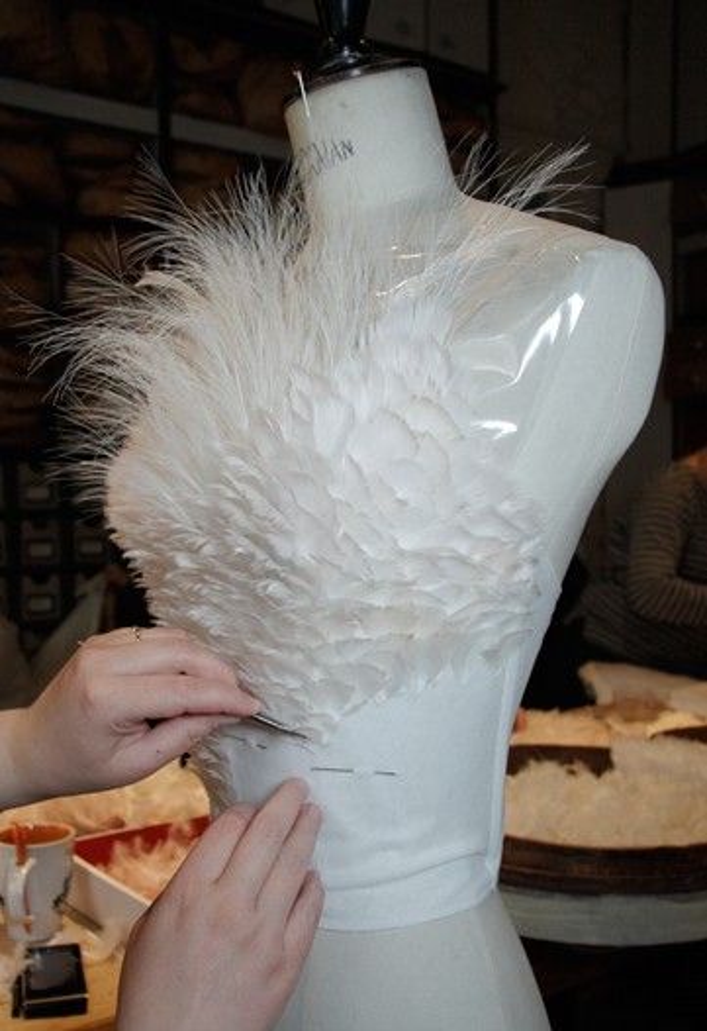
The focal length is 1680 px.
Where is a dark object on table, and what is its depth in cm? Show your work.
Pixel: (49, 982)
Edge pixels: (22, 1018), (79, 947)
Size in the image = √((79 − 22)² + (1018 − 947)²) = 91 px
Physical size ≈ 8.5 cm
Depth = focal length × physical size ÷ size in the image = 1680 × 8.5 ÷ 91 = 156.9 cm
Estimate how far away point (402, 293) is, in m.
1.278
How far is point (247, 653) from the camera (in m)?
1.280
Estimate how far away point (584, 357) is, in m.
1.281
